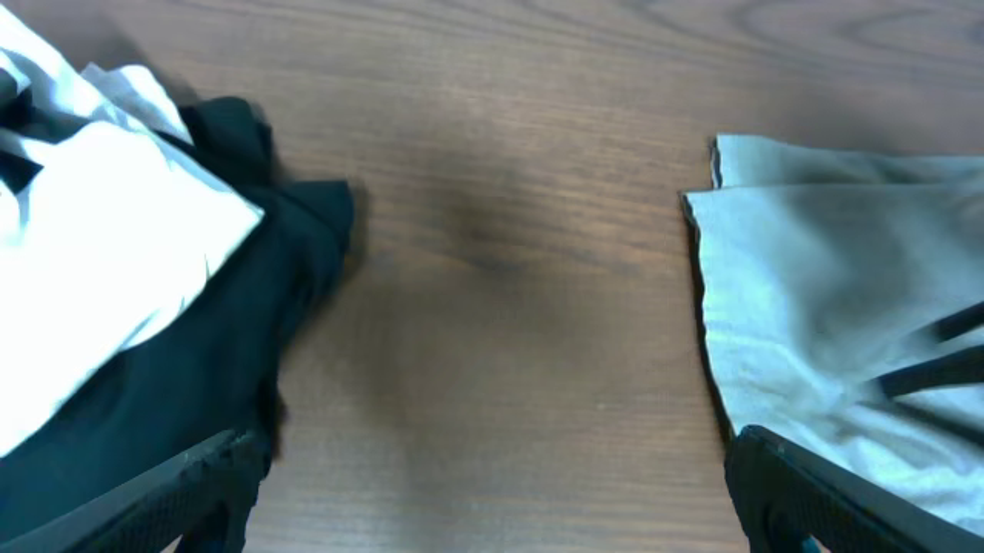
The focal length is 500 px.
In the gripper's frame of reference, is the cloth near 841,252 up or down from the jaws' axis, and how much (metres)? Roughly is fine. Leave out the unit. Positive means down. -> 0.07
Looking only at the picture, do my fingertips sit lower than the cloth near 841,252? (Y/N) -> Y.
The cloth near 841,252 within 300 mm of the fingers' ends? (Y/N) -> N.
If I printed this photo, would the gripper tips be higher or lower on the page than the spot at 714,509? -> Higher.
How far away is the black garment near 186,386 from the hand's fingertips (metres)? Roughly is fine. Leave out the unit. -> 0.16
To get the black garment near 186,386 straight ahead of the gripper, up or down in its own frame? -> down
